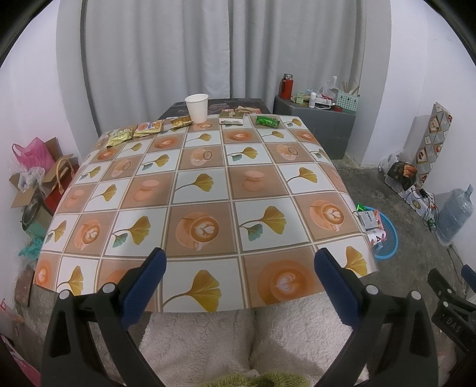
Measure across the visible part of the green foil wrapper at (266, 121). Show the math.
Real span: about 7.1 cm
Edge pixels: (256, 119), (279, 124)
Apparent span = sqrt((279 - 256)^2 + (124 - 119)^2) = 24 px
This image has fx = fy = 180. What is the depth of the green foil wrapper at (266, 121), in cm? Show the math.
Depth = focal length * real span / apparent span = 180 * 7.1 / 24 = 53.2 cm
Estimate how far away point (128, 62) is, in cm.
76.7
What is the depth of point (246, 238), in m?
0.248
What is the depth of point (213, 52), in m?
0.831
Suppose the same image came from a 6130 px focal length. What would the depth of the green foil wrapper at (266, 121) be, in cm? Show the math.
Depth = focal length * real span / apparent span = 6130 * 7.1 / 24 = 1813.5 cm
